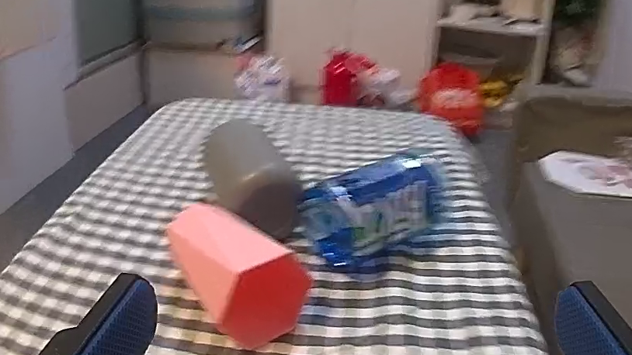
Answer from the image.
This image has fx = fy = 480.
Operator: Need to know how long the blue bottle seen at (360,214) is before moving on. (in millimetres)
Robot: ~107mm
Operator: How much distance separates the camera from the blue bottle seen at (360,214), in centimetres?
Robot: ~31.9cm
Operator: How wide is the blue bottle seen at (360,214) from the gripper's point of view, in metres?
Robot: ~0.064m
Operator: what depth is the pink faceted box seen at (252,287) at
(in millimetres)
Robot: ~255mm
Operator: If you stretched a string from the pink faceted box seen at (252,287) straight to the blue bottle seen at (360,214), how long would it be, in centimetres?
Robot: ~9.4cm
